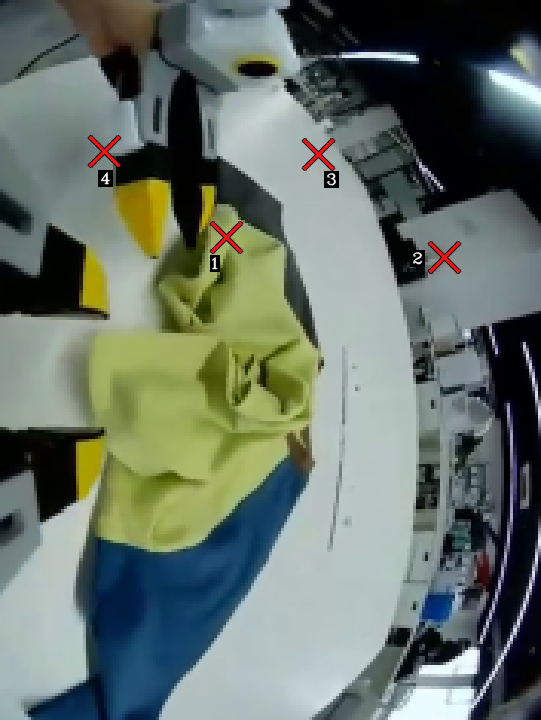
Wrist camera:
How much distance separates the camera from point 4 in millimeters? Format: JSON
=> {"result_mm": 159}
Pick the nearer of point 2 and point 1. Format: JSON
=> {"result": "point 1"}
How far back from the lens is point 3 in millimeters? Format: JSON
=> {"result_mm": 766}
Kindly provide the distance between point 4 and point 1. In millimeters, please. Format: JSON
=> {"result_mm": 138}
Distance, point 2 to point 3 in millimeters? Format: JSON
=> {"result_mm": 1962}
